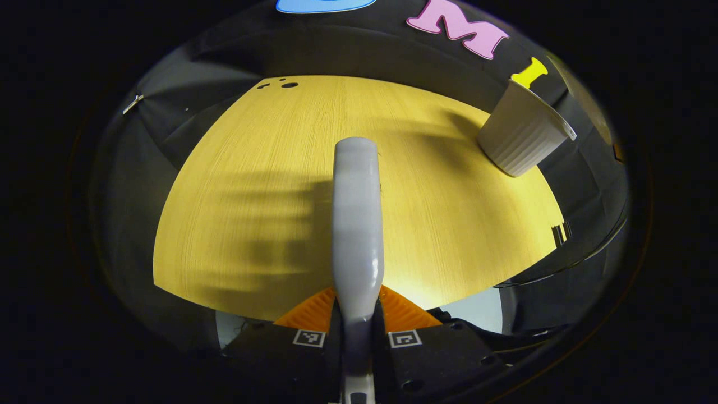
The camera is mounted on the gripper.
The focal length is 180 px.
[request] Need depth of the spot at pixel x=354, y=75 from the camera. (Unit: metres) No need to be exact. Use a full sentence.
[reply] The spot at pixel x=354, y=75 lies at roughly 0.50 meters from the camera.
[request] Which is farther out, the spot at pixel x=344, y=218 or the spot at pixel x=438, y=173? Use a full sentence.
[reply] Of the two, the spot at pixel x=344, y=218 and the spot at pixel x=438, y=173, the farther is the spot at pixel x=438, y=173.
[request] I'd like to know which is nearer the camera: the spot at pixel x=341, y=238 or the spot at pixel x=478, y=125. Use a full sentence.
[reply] Between the spot at pixel x=341, y=238 and the spot at pixel x=478, y=125, the one closer to the camera is the spot at pixel x=341, y=238.
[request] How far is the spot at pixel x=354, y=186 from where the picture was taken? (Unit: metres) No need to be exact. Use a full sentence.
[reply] By my estimate, the spot at pixel x=354, y=186 is 0.12 meters from the camera.
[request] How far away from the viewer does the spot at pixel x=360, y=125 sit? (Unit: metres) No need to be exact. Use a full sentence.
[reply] Along the camera's viewing axis, the spot at pixel x=360, y=125 is 0.33 meters out.
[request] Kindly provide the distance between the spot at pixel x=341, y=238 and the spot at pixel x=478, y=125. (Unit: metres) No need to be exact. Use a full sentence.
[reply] The 3D distance between the spot at pixel x=341, y=238 and the spot at pixel x=478, y=125 comes to 0.64 meters.
